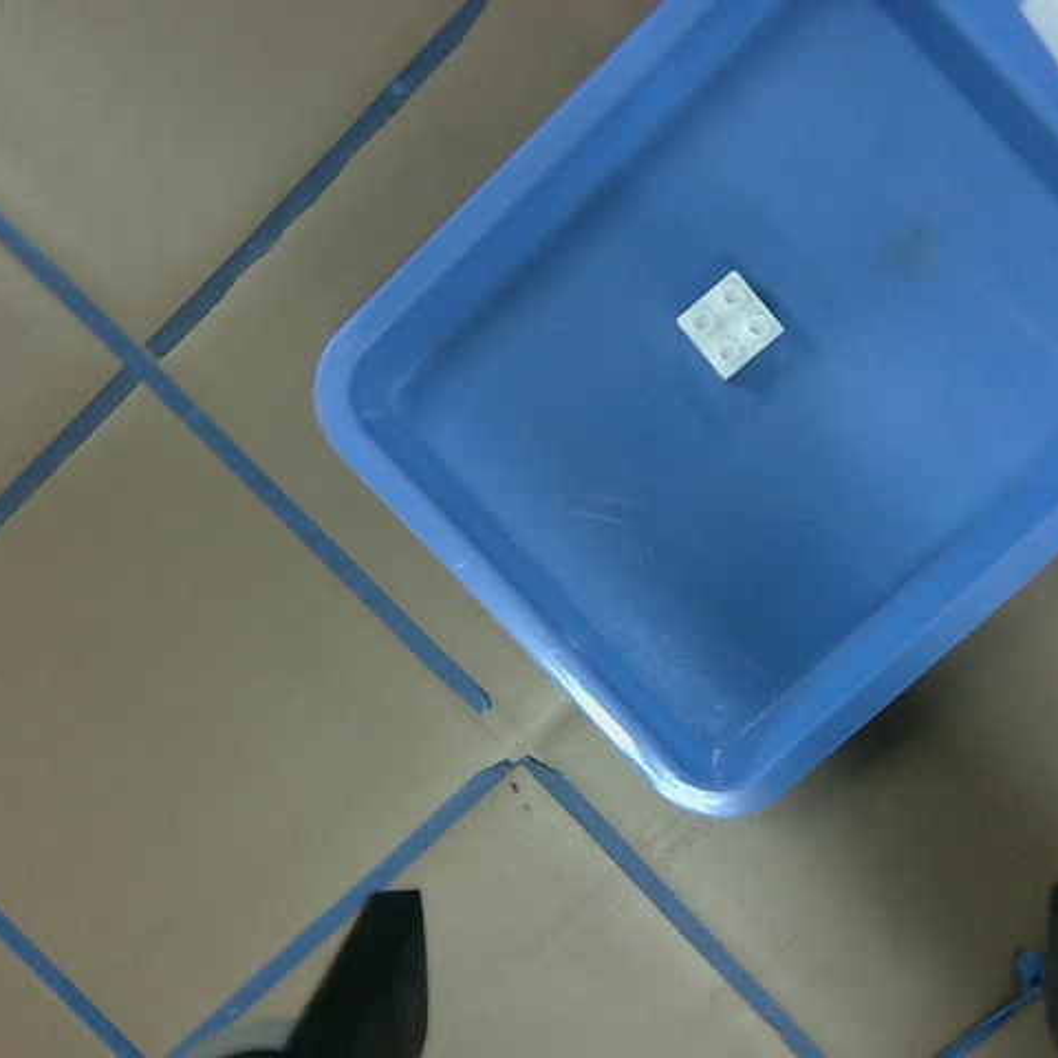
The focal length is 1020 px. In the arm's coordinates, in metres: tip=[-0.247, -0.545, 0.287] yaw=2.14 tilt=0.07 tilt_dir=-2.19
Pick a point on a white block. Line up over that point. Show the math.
White block: pixel (728, 325)
Going straight down, the gripper lands at: (713, 631)
Offset right in the picture ≈ 0.008 m
Offset up in the picture ≈ 0.131 m
Picture right, in the arm's axes = (cos(yaw), sin(yaw)) = (cos(2.14), sin(2.14)) = (-0.539, 0.842)
Picture up, in the arm's axes = (-sin(yaw), cos(yaw)) = (-0.842, -0.539)
Move = offset right · picture right + offset up · picture up = 0.008 · (-0.539, 0.842) + 0.131 · (-0.842, -0.539) = (-0.115, -0.064) m
Goal = tip + move = (-0.247, -0.545) + (-0.115, -0.064) = (-0.362, -0.609) m
Length of the move = √((-0.115)² + (-0.064)²) = 0.132 m
Lined up already (within 0.02 m)? 0.132 ≥ 0.02, so no
